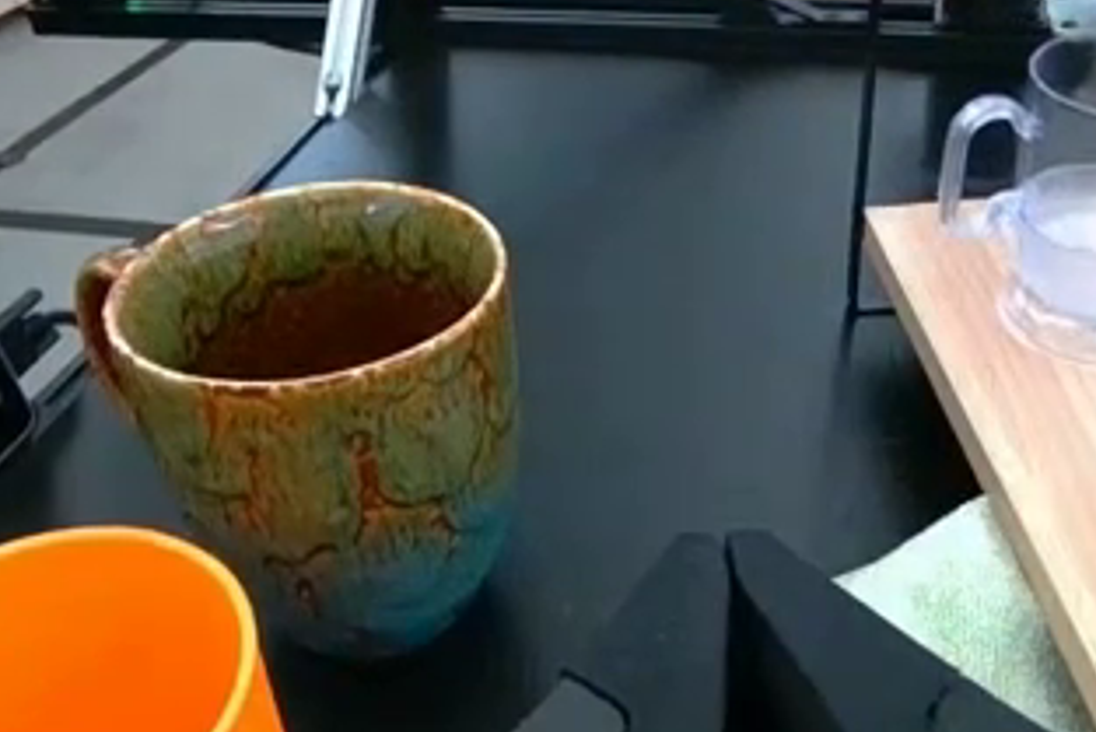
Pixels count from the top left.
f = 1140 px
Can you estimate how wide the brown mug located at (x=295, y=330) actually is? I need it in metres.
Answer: I'd put it at 0.090 m.
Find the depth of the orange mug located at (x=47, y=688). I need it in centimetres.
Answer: That's 25.8 cm.
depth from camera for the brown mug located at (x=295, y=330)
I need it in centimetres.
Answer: Approximately 33.7 cm.
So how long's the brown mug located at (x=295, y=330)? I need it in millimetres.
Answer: Around 129 mm long.
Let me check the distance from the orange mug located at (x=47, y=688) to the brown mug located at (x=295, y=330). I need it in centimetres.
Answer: I get 12.2 cm.
